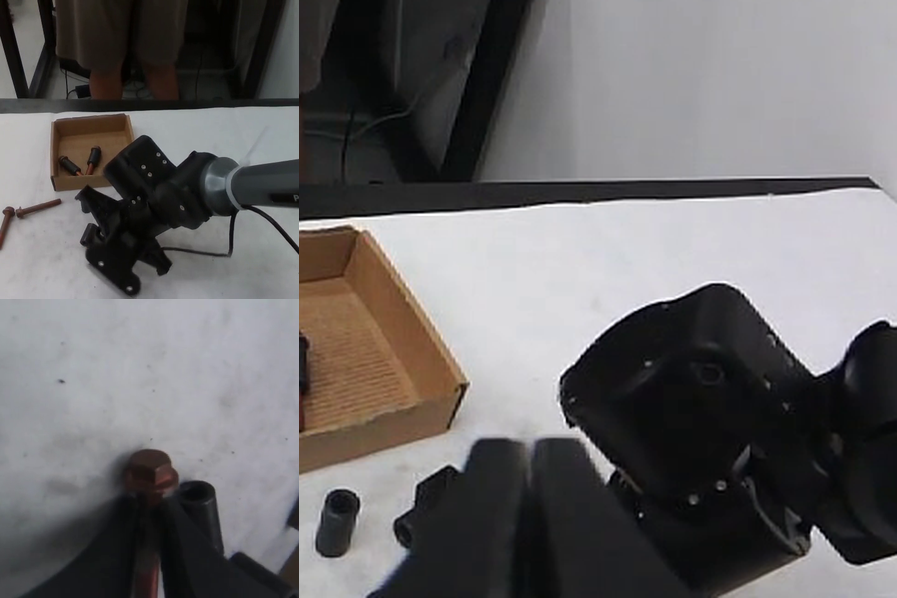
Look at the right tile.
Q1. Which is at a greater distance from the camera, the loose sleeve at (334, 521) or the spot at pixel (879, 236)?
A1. The spot at pixel (879, 236).

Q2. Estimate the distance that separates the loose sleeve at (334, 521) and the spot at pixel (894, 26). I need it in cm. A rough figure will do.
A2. Roughly 79 centimeters.

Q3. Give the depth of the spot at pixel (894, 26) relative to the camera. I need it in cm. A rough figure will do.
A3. Roughly 97 centimeters.

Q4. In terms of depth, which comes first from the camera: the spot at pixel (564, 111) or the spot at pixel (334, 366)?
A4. The spot at pixel (334, 366).

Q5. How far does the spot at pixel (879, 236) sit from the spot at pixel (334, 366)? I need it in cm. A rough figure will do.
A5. Roughly 59 centimeters.

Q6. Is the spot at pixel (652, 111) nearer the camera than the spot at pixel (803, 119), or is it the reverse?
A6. The spot at pixel (803, 119).

